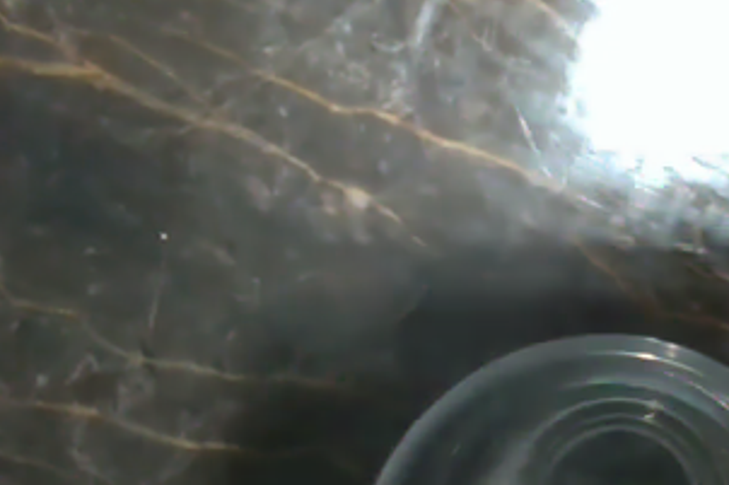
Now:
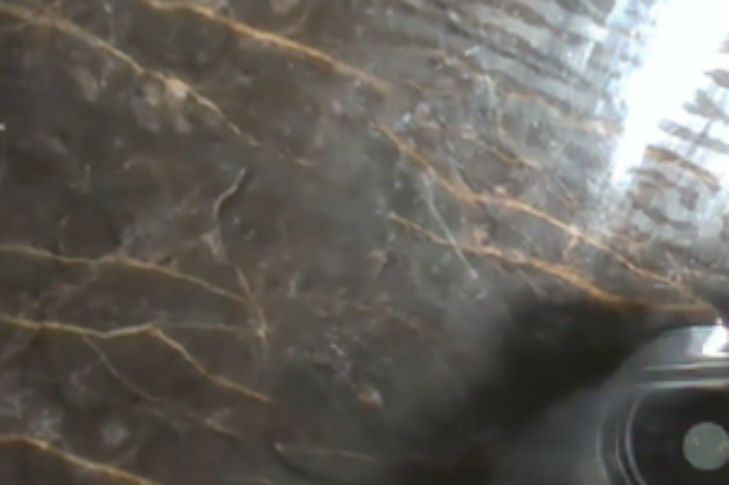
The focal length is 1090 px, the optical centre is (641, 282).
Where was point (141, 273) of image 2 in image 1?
[313, 392]
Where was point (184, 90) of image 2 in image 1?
[364, 199]
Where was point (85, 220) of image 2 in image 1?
[254, 336]
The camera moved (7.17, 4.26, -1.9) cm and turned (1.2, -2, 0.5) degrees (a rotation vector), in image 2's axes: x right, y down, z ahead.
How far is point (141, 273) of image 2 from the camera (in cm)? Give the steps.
In image 1: (313, 392)
Lens distortion: small
Corrected for the turn = (313, 392) rotated by (-1.2, 2, -0.5) degrees = (354, 417)
Shift in x = 354 - 141 = 213 px
Pixels from centre = 354 - 641 = -287 px
Depth = (focal length × move right - pixels from centre × move ahead) / shift = (1090 × 7.17 - (-287) × (-1.9)) / 213 = (7815.3 - 545.3) / 213 = 7270 / 213 = 34.1 cm
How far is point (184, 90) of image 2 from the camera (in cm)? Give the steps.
In image 1: (364, 199)
Lens distortion: small
Corrected for the turn = (364, 199) rotated by (-1.2, 2, -0.5) degrees = (404, 225)
Shift in x = 404 - 184 = 220 px
Pixels from centre = 404 - 641 = -237 px
Depth = (focal length × move right - pixels from centre × move ahead) / shift = (1090 × 7.17 - (-237) × (-1.9)) / 220 = (7815.3 - 450.3) / 220 = 7365 / 220 = 33.5 cm
